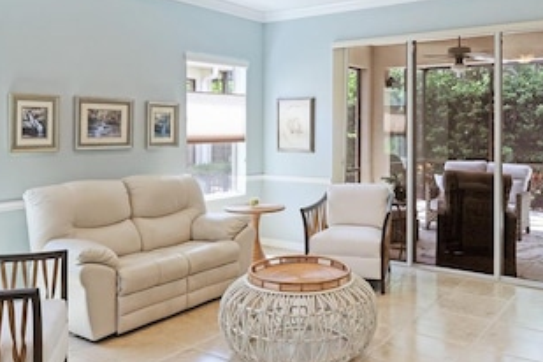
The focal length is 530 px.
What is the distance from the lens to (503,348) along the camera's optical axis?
3446mm

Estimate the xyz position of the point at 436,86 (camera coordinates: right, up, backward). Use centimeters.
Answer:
(170, 96, -520)

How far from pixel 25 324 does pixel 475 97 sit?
4133 mm

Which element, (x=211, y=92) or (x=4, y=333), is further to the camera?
(x=211, y=92)

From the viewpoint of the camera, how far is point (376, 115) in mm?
5781

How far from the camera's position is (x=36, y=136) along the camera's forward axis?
4375mm

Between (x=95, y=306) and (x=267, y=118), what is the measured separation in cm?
336

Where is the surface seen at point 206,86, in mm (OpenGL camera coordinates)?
(-699, 1060, -5940)

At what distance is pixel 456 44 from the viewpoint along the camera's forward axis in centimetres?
500

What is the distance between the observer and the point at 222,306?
11.2 feet

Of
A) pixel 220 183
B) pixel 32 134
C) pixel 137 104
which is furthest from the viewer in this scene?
pixel 220 183

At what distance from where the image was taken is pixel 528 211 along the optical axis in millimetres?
4774

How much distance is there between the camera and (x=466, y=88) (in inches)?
197

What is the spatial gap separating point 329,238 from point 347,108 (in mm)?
1809

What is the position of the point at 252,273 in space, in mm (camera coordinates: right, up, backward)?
(-104, -569, -3465)

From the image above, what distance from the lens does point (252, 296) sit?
327 centimetres

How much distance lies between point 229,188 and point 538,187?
11.1 feet

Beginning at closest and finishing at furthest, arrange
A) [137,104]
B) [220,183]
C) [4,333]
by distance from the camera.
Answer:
1. [4,333]
2. [137,104]
3. [220,183]

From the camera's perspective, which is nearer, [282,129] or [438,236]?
[438,236]

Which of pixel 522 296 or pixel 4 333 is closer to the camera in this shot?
pixel 4 333

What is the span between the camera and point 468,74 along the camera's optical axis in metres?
4.97

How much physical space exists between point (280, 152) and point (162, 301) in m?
2.76

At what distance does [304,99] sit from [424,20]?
1.66 meters
